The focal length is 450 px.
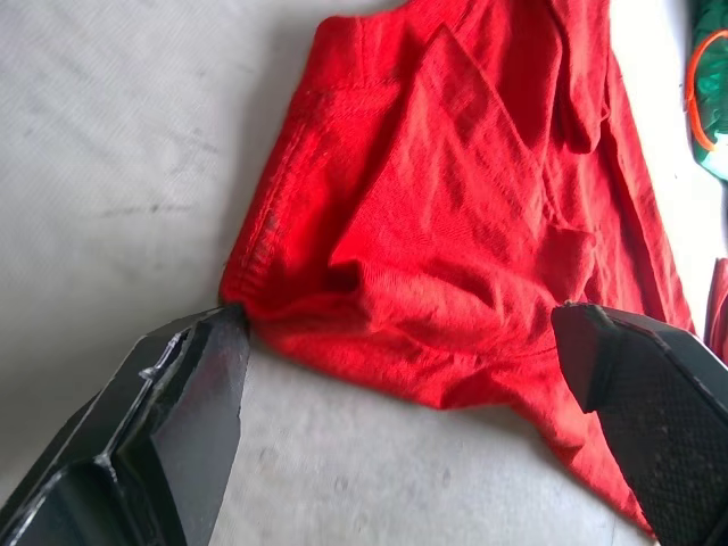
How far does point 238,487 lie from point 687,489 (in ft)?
0.269

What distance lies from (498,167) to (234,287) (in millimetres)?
101

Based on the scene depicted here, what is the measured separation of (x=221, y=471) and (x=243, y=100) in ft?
0.256

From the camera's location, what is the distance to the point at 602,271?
0.752ft

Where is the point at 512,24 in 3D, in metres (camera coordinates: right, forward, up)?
(0.059, 0.174, 0.098)

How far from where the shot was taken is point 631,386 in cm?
7.6

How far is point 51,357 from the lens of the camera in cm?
7.8

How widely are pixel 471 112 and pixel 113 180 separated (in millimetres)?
108

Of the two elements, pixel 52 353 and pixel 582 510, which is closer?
pixel 52 353

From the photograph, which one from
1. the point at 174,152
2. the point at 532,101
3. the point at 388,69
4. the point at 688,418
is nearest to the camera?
the point at 688,418

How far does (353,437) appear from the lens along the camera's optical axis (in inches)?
4.57

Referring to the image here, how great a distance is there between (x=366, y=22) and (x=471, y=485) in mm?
145

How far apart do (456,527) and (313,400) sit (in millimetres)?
75

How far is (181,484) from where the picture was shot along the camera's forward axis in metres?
0.062

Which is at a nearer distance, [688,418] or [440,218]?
[688,418]

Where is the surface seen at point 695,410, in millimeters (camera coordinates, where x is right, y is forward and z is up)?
(47, 62, -19)

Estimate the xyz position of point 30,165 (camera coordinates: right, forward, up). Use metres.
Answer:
(-0.058, 0.076, 0.018)

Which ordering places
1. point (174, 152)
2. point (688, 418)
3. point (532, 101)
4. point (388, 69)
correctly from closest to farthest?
point (688, 418), point (174, 152), point (388, 69), point (532, 101)

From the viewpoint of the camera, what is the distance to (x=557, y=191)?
0.199 metres

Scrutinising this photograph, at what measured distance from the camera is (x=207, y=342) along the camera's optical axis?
2.84 inches

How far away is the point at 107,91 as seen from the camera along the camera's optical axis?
0.084m

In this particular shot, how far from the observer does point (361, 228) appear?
0.109 metres

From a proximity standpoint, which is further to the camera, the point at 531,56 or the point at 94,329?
the point at 531,56
